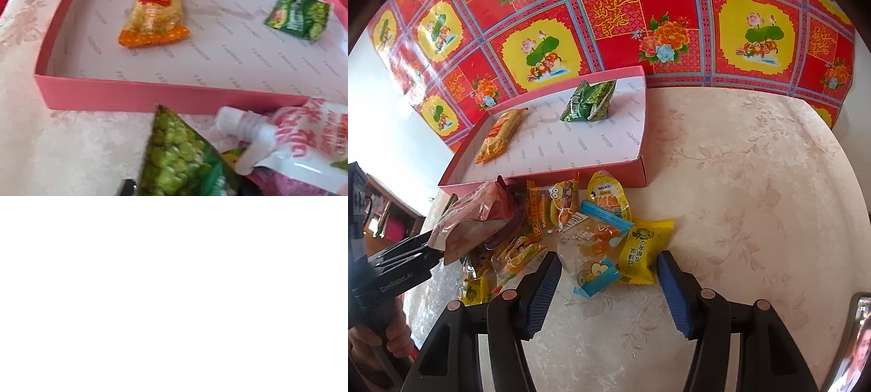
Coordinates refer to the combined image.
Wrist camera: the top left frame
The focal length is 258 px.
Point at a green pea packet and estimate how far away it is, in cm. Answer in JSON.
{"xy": [177, 174], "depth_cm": 10.7}
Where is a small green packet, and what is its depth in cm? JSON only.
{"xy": [298, 17], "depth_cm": 21.9}
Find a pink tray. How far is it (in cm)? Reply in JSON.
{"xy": [130, 95], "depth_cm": 13.9}
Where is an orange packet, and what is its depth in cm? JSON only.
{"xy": [152, 10], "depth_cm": 18.2}
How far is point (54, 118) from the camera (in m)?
0.144
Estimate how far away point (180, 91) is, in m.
0.139
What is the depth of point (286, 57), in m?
0.211
